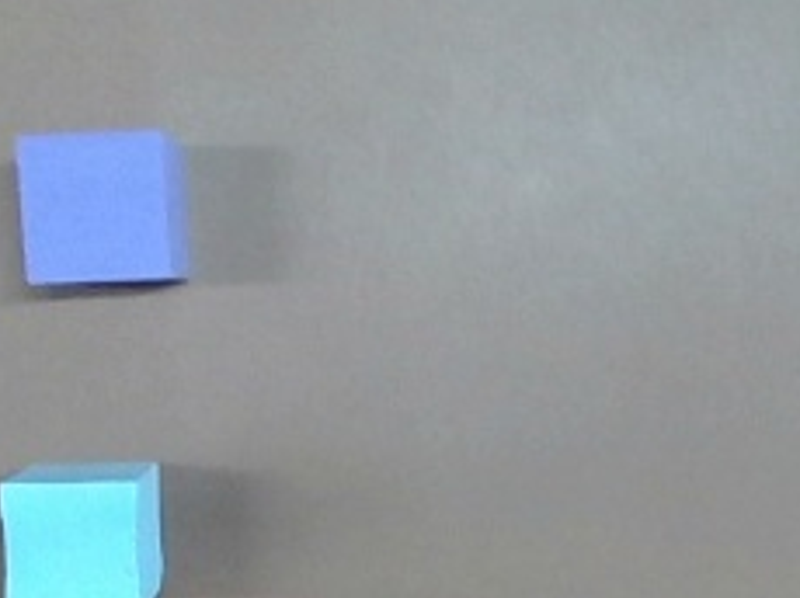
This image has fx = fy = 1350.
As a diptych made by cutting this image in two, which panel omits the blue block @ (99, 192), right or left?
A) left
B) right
B
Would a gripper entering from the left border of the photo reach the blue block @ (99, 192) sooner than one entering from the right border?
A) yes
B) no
A
